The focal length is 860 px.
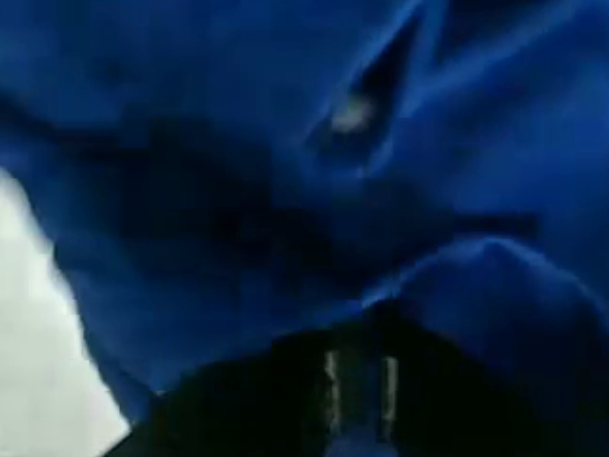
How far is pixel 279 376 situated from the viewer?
0.384 ft

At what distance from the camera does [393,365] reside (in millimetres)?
122

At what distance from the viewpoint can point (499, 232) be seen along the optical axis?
12.9 centimetres

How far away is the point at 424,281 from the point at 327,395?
0.084ft

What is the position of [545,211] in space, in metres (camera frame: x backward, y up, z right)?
(-0.126, 0.003, 0.036)

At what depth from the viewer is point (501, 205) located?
127 millimetres

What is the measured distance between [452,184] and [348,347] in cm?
2.8

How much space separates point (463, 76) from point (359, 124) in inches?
0.72

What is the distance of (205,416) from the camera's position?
0.108m

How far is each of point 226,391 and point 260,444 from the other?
0.012m

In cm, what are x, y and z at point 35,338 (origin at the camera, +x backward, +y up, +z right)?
(-20.5, -2.5, -6.1)

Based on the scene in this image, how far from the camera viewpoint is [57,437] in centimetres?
23.6

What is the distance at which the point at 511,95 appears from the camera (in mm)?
116

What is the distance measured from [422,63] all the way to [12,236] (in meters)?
0.099

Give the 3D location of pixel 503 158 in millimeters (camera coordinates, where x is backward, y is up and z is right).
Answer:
(-121, 10, 29)

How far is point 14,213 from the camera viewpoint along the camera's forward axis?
6.79 inches

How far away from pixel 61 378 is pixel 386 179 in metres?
0.118

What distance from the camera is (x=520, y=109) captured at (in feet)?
0.382
